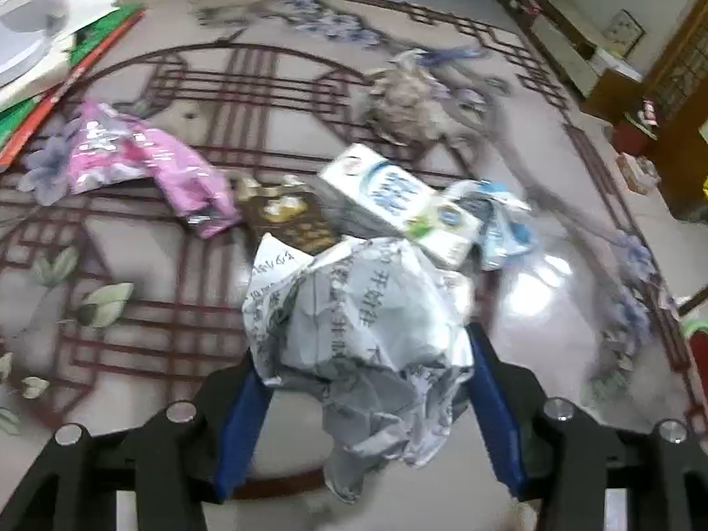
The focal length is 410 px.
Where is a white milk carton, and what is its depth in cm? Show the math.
Pixel: (380, 198)
Opposite edges: (327, 166), (467, 254)
Span in pixels = sqrt((467 - 327)^2 + (254 - 166)^2) = 165 px
True span ≈ 11.2 cm
Distance from the camera = focal length * true span / span in pixels = 410 * 11.2 / 165 = 27.8 cm
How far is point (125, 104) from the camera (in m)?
0.314
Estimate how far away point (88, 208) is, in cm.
24.6
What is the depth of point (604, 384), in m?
0.277
